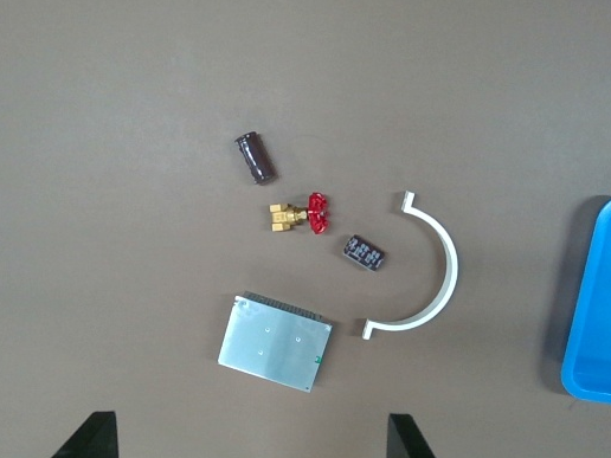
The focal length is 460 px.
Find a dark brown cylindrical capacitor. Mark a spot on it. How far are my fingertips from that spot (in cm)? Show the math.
Where the fingertips would meet: at (252, 438), depth ~ 16.4 cm
Dark brown cylindrical capacitor: at (249, 142), depth ~ 57.3 cm
Forward = object depth - fingertip depth = 57.3 - 16.4 = 40.9 cm
Right of the fingertips ~ -2.9 cm
Down from the fingertips ~ -21.6 cm
Distance = sqrt(forward**2 + right**2 + down**2) = sqrt(40.9**2 + (-2.9)**2 + (-21.6)**2) = 46.3 cm
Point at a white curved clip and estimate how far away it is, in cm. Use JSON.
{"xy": [438, 302], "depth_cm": 58.7}
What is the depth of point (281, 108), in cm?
58.5
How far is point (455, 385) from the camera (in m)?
0.625
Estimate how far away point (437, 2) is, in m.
0.546
